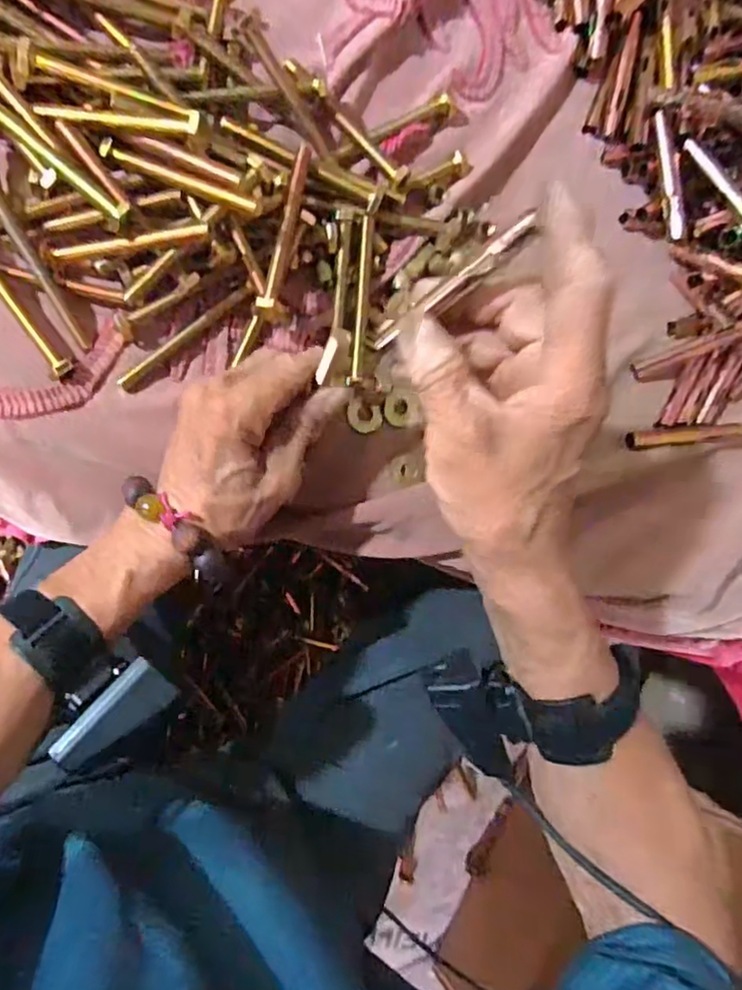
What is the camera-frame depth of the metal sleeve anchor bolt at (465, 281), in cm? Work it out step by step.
Edges: (376, 350), (537, 218)
Physical span across the line of sight ≈ 9.1 cm
Span in the image = √((537 − 376)² + (350 − 218)²) = 208 px
Focal length ≈ 630 px
Depth = focal length × physical span ÷ span in the image = 630 × 9.1 ÷ 208 = 27.6 cm
